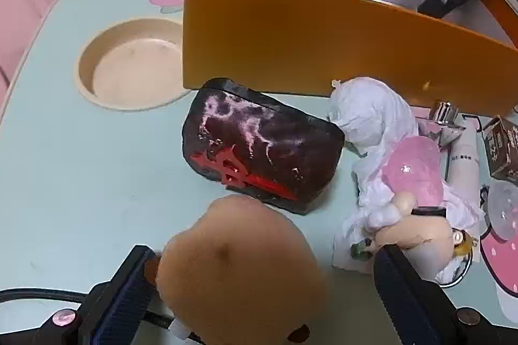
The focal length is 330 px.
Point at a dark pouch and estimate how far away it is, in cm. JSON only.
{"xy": [259, 152], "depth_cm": 11.0}
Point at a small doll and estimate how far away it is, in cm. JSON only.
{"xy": [419, 232], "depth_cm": 10.7}
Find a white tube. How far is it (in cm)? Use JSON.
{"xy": [462, 162], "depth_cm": 15.2}
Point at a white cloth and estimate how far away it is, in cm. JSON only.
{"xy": [372, 119], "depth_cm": 13.5}
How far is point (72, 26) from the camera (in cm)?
17.2
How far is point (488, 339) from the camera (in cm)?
5.5
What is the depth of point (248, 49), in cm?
14.0
